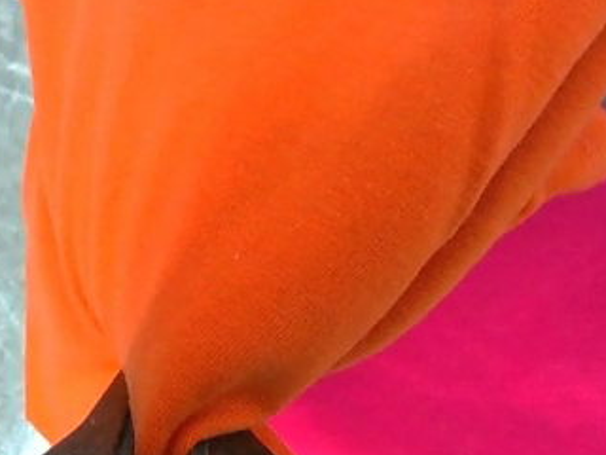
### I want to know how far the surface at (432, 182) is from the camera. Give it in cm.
14.4 cm.

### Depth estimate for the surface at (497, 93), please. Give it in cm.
15.1 cm.

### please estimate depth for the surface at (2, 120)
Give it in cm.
41.6 cm.

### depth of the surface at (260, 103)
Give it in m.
0.138 m.

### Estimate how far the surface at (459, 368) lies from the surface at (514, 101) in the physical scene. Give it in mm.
192 mm.

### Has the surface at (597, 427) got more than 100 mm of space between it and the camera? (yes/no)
Yes.

